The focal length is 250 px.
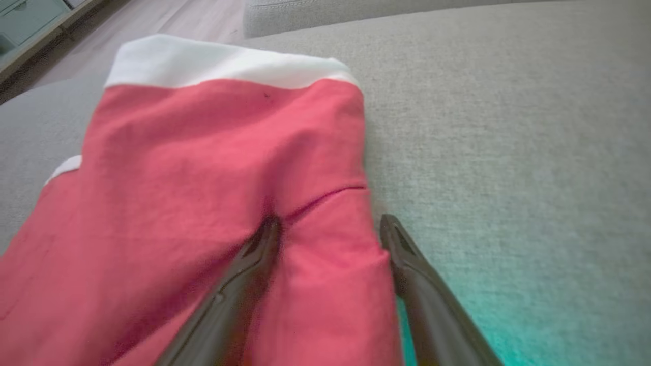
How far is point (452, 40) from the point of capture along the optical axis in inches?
5.95

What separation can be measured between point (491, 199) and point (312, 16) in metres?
0.418

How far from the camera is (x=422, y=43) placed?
0.510 feet

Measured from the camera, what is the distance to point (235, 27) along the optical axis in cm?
116.3

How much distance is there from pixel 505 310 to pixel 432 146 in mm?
68

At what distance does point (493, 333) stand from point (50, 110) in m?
0.402

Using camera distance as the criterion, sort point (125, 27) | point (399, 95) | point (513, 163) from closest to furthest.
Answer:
point (513, 163)
point (399, 95)
point (125, 27)

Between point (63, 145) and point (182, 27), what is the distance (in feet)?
5.154

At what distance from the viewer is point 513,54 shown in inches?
5.21

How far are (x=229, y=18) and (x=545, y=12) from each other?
150.2 cm

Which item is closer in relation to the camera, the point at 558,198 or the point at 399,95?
the point at 558,198

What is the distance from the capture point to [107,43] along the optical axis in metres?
1.504

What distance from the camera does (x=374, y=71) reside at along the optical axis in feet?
0.483

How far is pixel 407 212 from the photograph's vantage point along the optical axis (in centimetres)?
9.6

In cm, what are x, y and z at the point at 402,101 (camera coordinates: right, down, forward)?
(3.9, -5.2, 12.8)

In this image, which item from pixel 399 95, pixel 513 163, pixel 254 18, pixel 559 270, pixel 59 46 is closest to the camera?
pixel 559 270

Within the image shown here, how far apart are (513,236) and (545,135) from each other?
50 millimetres

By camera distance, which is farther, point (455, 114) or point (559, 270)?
point (455, 114)

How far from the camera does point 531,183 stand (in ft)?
0.302

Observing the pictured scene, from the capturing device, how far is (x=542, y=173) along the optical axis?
9.3 cm

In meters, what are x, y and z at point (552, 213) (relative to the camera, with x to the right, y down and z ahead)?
(0.079, 0.004, 0.085)

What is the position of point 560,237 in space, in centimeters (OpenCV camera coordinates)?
(7.8, 1.1, 8.1)

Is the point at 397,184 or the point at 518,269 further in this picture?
the point at 397,184
